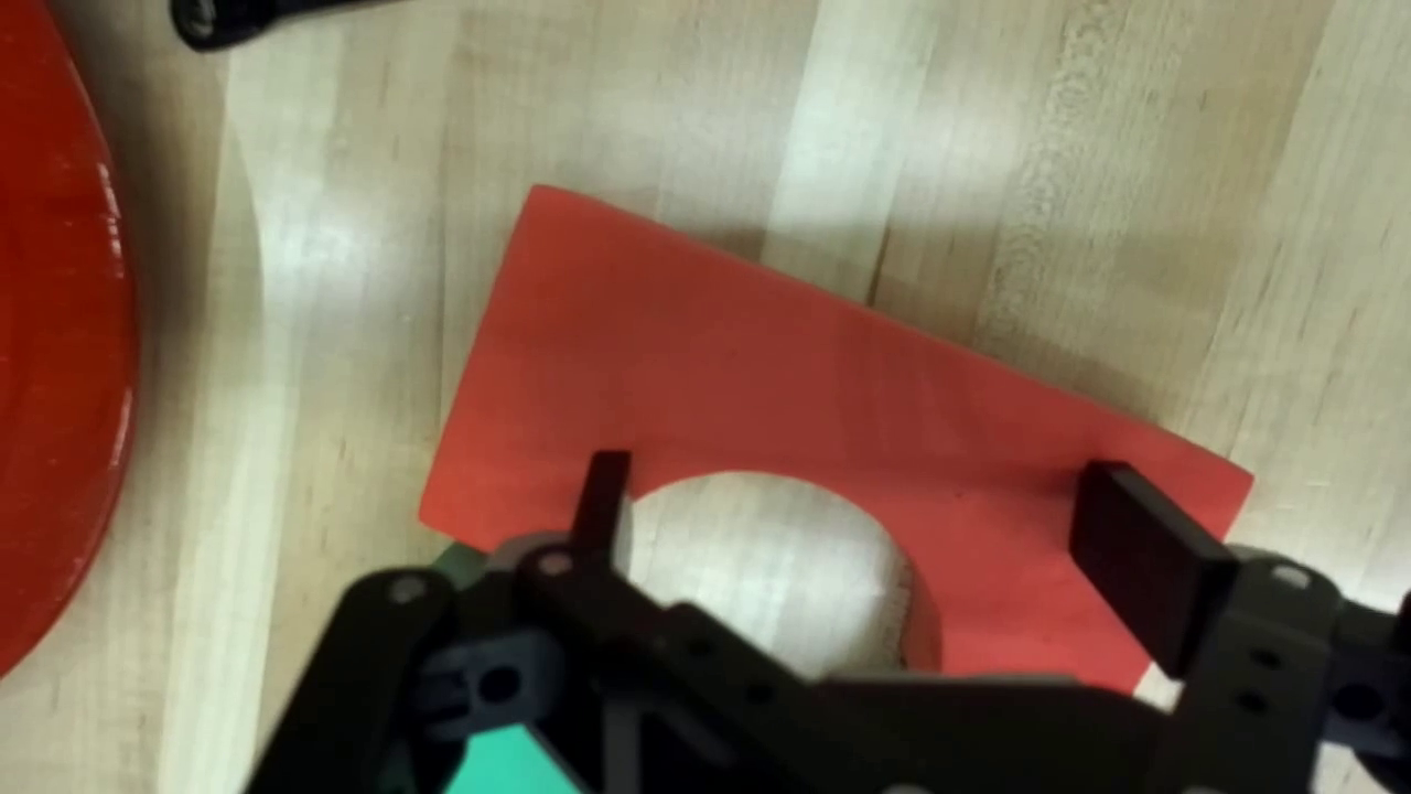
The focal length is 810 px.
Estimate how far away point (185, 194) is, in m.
0.200
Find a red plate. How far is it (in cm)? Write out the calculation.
Pixel: (66, 279)
Endpoints: (68, 55), (68, 601)
Size in pixels = 601 - 55 = 546 px
Physical size ≈ 12.5 cm
Distance from the camera = focal length × physical size / size in pixels = 810 × 12.5 / 546 = 18.5 cm
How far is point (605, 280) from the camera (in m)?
0.163
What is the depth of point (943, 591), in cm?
17.2
